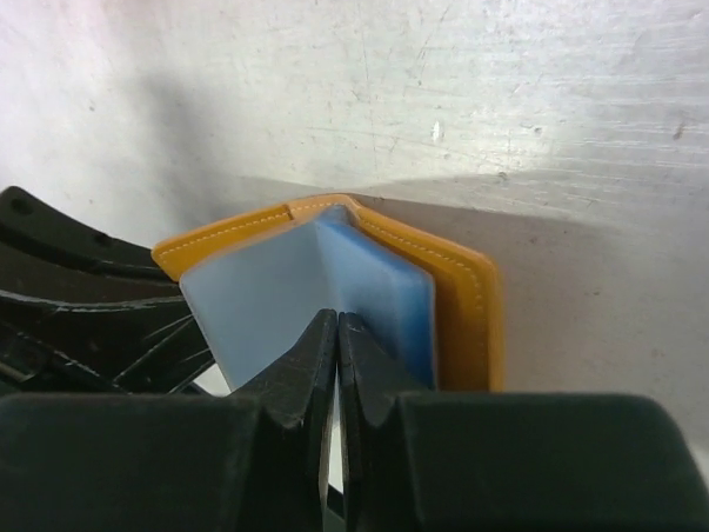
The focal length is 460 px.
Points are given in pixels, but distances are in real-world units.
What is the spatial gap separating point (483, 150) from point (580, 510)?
0.10 metres

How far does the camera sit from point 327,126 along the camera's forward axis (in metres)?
0.15

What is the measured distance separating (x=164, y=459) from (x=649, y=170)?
0.10 meters

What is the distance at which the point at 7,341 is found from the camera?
6.54 inches

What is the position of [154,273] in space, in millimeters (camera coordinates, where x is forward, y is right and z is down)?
(191, -83, 3)

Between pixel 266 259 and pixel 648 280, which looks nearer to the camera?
pixel 648 280

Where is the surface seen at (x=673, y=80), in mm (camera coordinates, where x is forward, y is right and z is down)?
(86, 59, -35)

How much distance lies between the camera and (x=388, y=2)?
117 millimetres

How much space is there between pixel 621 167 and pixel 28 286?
0.619 feet

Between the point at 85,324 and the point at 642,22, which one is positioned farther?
the point at 85,324

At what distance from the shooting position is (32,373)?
0.560ft

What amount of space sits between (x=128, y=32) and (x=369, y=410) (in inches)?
8.36

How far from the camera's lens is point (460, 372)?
13.0 centimetres

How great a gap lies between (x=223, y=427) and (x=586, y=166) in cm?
9.9

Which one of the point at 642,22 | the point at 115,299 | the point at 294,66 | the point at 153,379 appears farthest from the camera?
the point at 153,379

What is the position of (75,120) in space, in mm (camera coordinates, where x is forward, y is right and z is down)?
(293, -180, -94)

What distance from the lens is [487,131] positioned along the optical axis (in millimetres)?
115

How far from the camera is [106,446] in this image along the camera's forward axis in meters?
0.03

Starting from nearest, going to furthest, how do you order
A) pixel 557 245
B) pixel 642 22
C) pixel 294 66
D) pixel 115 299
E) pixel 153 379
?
pixel 642 22 < pixel 557 245 < pixel 294 66 < pixel 115 299 < pixel 153 379

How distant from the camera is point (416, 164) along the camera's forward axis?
133mm

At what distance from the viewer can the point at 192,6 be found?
168 millimetres

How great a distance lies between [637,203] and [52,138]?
1.254 ft

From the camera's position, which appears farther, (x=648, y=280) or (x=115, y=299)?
(x=115, y=299)
